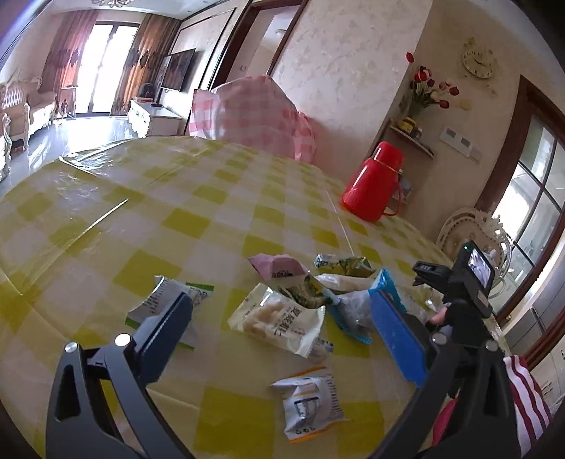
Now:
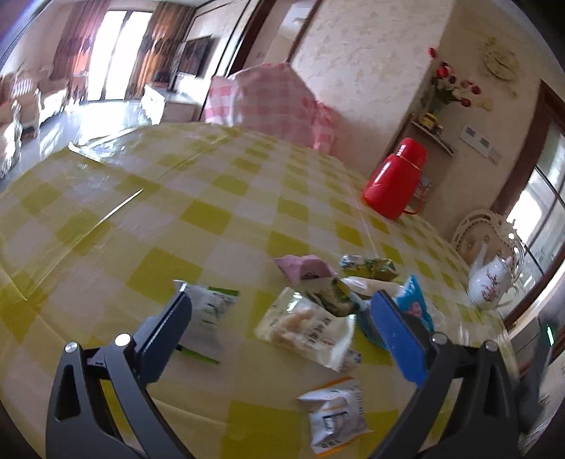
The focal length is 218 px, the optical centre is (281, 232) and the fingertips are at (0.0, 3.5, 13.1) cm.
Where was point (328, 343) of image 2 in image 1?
[298, 332]
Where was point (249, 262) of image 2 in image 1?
[225, 262]
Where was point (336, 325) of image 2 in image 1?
[307, 317]
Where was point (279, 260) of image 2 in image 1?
[252, 259]
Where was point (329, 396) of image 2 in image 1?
[300, 382]
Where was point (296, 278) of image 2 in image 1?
[267, 274]
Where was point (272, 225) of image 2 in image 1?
[249, 230]
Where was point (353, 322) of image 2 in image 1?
[323, 313]
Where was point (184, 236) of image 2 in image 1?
[166, 240]
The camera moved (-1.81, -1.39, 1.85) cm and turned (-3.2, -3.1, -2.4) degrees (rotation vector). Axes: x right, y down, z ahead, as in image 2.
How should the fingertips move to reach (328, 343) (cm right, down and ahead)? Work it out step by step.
In image 1: (298, 332)
Lens distortion: too large to triangulate
Depth by eye ~ 16.3 cm
Right of the camera ~ 3.9 cm
Down from the camera ~ 9.3 cm
Offset = (right, down, depth) - fingertips = (3.9, 9.3, 16.3) - (0.0, 3.5, 13.1) = (3.9, 5.8, 3.2) cm
Would the fingertips close on that exact spot? no
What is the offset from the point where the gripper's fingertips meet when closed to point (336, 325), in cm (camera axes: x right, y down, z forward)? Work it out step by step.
In image 1: (307, 317)
Lens distortion: too large to triangulate
Depth by eye ~ 17.7 cm
Right of the camera ~ 4.8 cm
Down from the camera ~ 8.3 cm
Offset = (right, down, depth) - fingertips = (4.8, 8.3, 17.7) - (0.0, 3.5, 13.1) = (4.8, 4.8, 4.6) cm
Would the fingertips close on that exact spot? no
